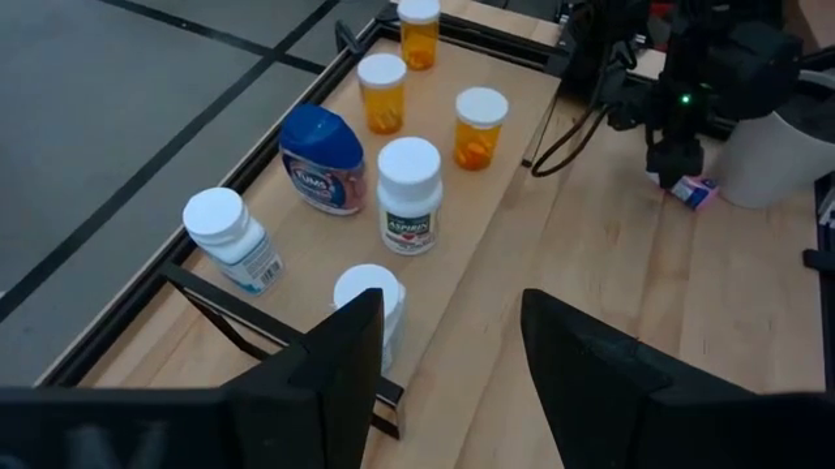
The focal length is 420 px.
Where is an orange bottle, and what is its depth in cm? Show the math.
Location: (483, 106)
Edges: (480, 168), (482, 88)
Apparent size = sqrt((482 - 480)^2 + (168 - 88)^2) = 80 px
Actual size: about 7.3 cm
Distance = focal length * actual size / apparent size = 420 * 7.3 / 80 = 38.3 cm
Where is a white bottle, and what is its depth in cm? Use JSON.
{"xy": [222, 227], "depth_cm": 27.3}
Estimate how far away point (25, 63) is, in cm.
196.4
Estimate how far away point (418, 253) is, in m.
0.355
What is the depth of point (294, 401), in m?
0.054
